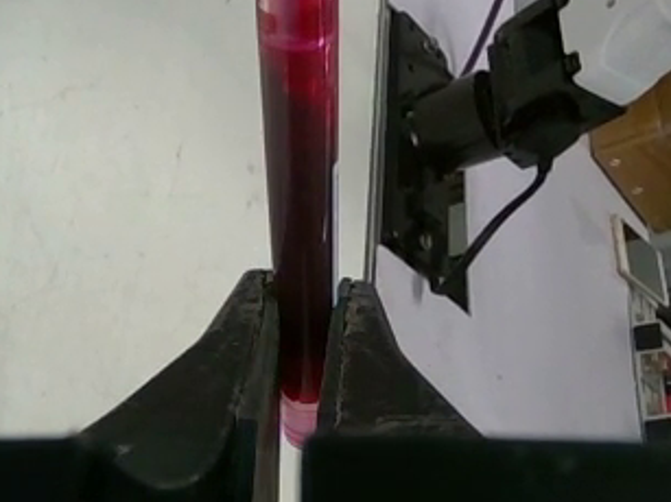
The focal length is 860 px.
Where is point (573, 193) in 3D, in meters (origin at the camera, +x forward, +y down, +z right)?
(0.891, -0.061, 0.249)

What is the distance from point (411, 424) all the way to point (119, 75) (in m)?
0.344

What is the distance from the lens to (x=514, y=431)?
2.122ft

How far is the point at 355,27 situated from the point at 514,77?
0.126 m

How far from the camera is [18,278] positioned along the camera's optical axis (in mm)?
328

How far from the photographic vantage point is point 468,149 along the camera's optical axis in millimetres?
577

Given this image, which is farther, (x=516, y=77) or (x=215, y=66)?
(x=516, y=77)

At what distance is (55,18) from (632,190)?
804 mm

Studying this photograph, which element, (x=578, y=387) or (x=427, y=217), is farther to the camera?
(x=578, y=387)

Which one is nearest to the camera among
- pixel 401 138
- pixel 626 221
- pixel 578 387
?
pixel 401 138

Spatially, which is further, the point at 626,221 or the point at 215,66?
the point at 626,221

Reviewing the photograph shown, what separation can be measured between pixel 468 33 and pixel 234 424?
0.719 meters

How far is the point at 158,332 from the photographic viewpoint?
1.247ft

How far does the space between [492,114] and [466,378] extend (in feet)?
0.600

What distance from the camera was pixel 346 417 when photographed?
0.279 feet

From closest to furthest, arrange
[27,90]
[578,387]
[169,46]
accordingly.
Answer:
[27,90], [169,46], [578,387]

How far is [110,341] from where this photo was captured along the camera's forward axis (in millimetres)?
357

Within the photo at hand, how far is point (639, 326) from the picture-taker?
0.952 metres

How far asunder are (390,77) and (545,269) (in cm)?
26.8

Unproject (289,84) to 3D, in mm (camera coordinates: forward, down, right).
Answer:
(103, -20, -6)

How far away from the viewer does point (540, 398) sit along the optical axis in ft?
2.300

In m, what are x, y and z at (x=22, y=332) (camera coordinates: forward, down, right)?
(0.325, 0.030, -0.117)

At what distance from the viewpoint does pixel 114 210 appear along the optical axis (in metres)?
0.375
